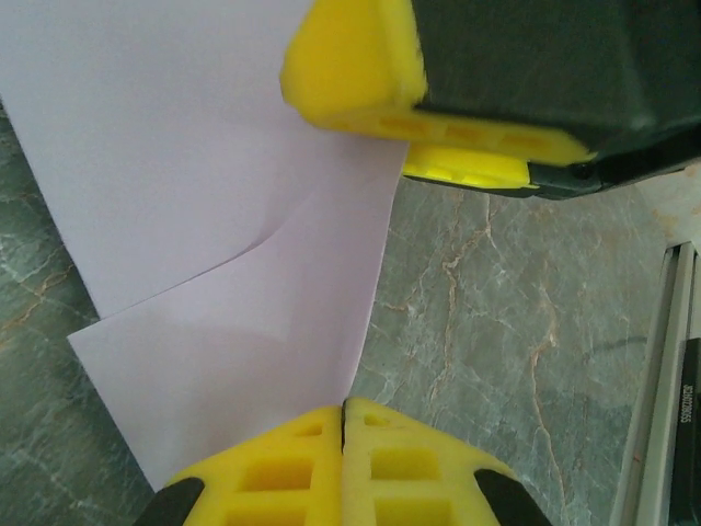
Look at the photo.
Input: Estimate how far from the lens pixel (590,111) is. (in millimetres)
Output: 65
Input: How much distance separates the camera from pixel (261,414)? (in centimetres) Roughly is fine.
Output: 11
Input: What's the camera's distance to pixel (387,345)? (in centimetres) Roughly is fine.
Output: 15
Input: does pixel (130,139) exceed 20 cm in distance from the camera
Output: nope
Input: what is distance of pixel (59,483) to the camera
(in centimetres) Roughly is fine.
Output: 8
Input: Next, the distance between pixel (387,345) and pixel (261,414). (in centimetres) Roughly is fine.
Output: 6
